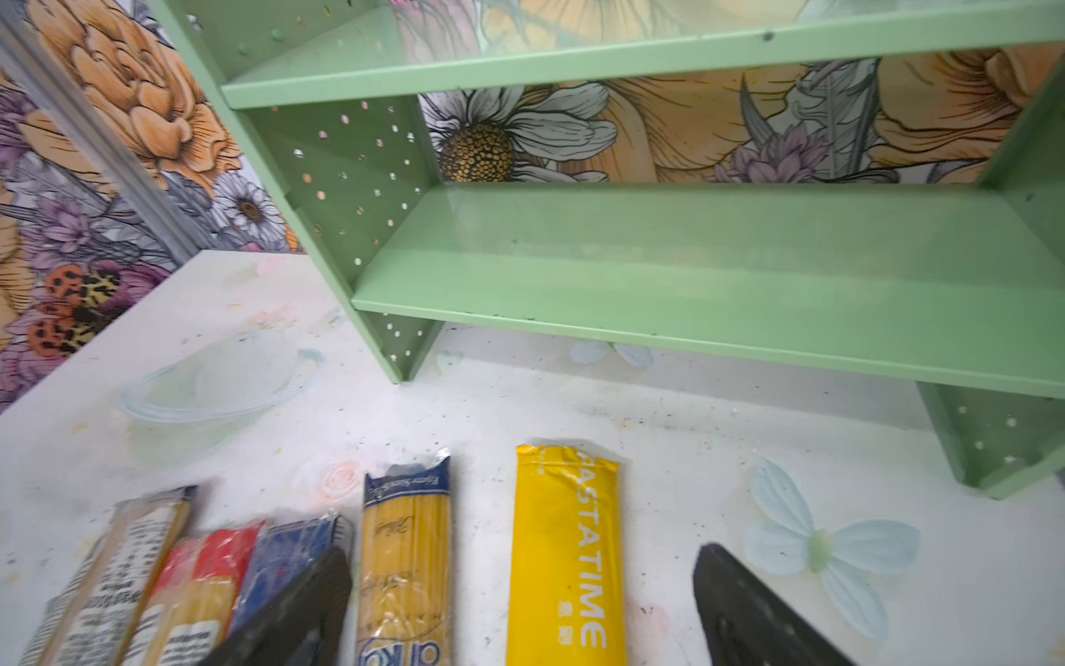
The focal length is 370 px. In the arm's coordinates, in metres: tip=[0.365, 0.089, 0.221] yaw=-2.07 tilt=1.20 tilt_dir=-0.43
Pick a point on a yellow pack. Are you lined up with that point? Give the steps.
Yellow pack: at (567, 593)
Spot straight below the gripper: (566, 649)
Error right in the image ≈ 0.003 m
Error up in the image ≈ 0.028 m
Image right, in the arm's axes = (cos(yaw), sin(yaw)) = (cos(-2.07), sin(-2.07)) = (-0.479, -0.878)
Image up, in the arm's axes = (-sin(yaw), cos(yaw)) = (0.878, -0.479)
Move = error right * image right + error up * image up = 0.003 * (-0.479, -0.878) + 0.028 * (0.878, -0.479) = (0.023, -0.016) m
New position = tip + move = (0.365, 0.089) + (0.023, -0.016) = (0.388, 0.073) m
Distance to move = sqrt(0.023^2 + (-0.016)^2) = 0.028 m
Lined up (within 0.02 m)? 0.028 >= 0.02, so no
